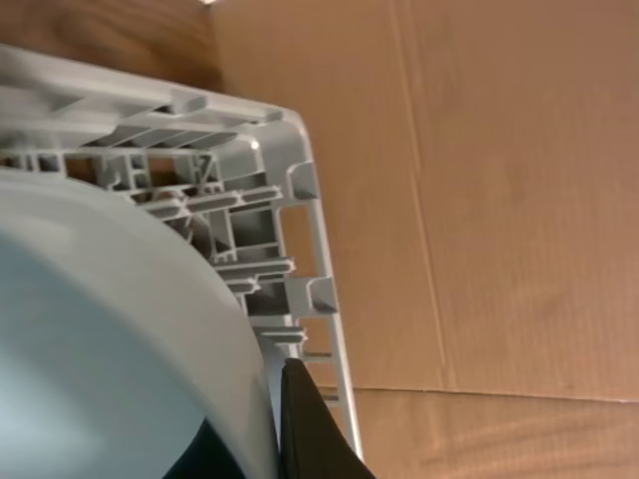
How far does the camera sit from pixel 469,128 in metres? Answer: 0.355
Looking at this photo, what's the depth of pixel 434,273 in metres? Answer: 0.396
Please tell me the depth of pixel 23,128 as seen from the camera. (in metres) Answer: 0.181
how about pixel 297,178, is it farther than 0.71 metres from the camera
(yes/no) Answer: no
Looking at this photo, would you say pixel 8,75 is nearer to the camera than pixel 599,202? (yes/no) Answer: yes
